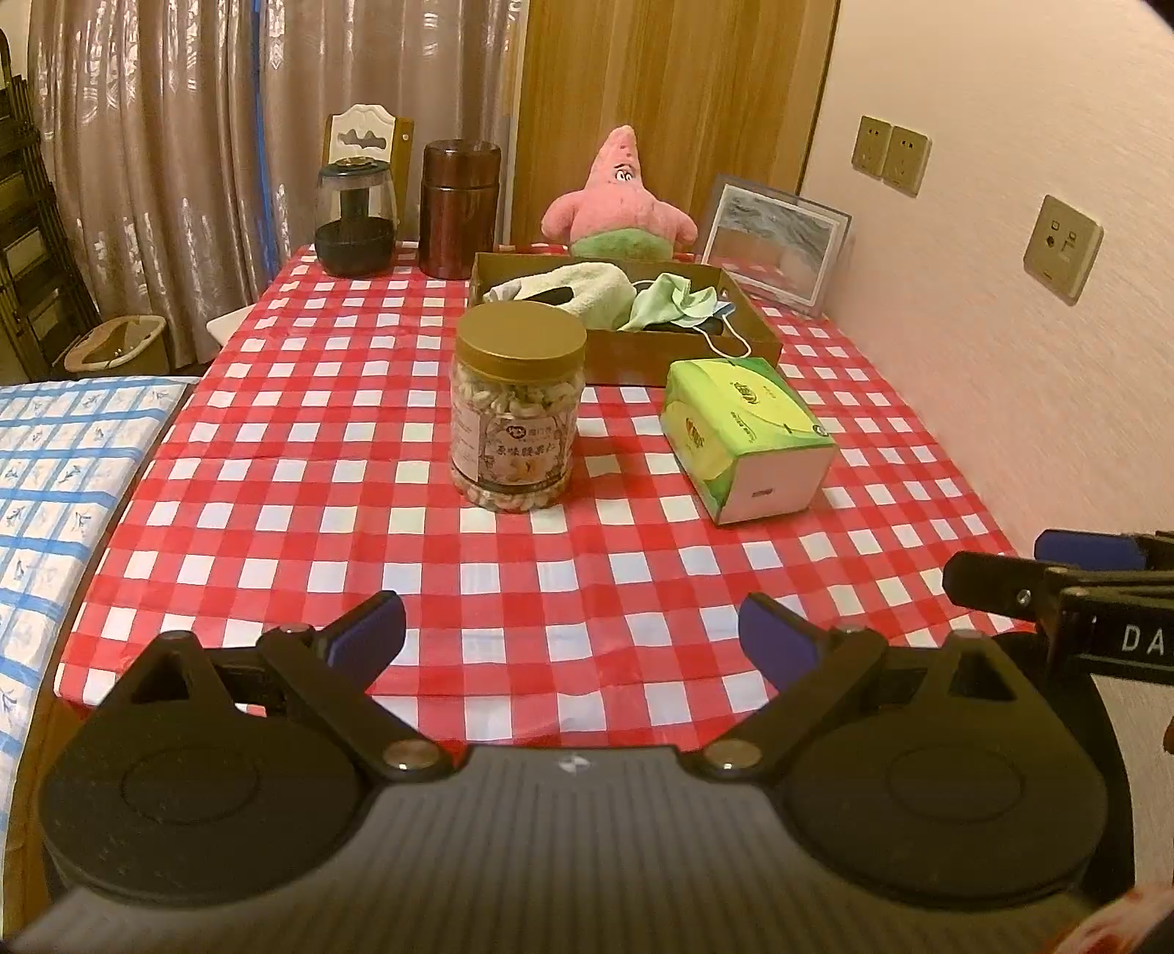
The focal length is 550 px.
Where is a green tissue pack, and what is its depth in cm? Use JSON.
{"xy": [742, 437], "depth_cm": 38.4}
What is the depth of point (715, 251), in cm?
79.2
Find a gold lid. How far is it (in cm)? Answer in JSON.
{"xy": [522, 339], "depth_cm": 36.4}
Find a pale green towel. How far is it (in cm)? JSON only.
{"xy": [595, 288], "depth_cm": 55.2}
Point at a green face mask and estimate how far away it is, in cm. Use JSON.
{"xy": [672, 303], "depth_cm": 57.8}
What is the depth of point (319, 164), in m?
1.40
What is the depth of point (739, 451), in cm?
37.7
